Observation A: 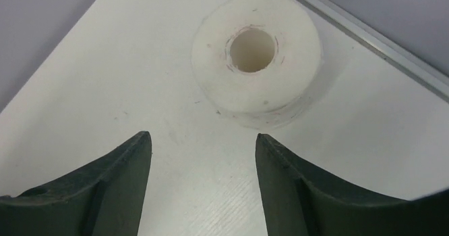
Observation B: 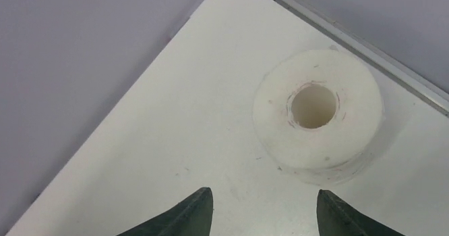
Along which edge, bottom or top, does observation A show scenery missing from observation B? Bottom
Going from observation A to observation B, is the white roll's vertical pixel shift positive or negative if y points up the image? Negative
